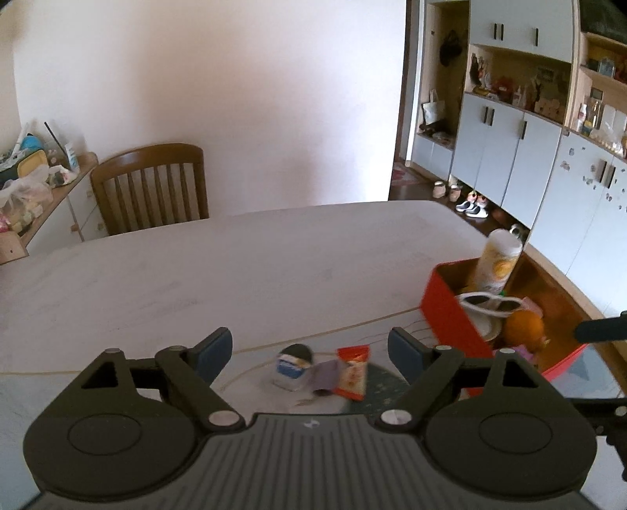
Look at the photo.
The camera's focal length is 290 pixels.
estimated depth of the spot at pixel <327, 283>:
40.2 centimetres.
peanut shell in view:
No.
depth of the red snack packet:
27.4 centimetres.
